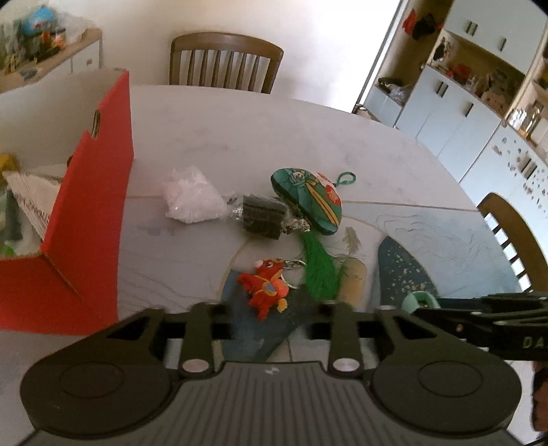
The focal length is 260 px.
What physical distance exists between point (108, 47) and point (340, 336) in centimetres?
121.0

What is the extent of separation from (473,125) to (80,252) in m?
2.33

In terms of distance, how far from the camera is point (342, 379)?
0.05 m

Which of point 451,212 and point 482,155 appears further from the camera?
point 482,155

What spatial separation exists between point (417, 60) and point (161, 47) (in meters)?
2.71

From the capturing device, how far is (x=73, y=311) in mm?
102

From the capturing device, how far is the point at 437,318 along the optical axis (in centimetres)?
12.3

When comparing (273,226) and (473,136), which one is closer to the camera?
(273,226)

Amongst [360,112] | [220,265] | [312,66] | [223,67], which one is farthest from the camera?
[360,112]

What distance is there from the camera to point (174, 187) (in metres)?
0.22

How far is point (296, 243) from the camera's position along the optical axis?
24.0cm

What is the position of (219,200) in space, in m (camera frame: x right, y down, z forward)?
(-0.047, -0.026, 0.227)

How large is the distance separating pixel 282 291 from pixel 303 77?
1168 millimetres

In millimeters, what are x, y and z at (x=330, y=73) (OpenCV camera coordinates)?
(290, -753, 1066)

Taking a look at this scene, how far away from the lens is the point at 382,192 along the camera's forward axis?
13.37 inches

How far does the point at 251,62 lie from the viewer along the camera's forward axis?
89.4cm

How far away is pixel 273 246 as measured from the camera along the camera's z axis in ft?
0.76

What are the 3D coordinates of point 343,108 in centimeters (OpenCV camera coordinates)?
(39.4, -65.3, 124.9)

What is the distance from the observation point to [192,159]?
0.28 metres

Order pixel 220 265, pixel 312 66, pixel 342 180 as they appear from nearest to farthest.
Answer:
pixel 220 265 < pixel 342 180 < pixel 312 66

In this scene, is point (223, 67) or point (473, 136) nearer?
point (223, 67)

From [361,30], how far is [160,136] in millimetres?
1154

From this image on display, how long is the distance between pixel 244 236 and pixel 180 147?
149mm
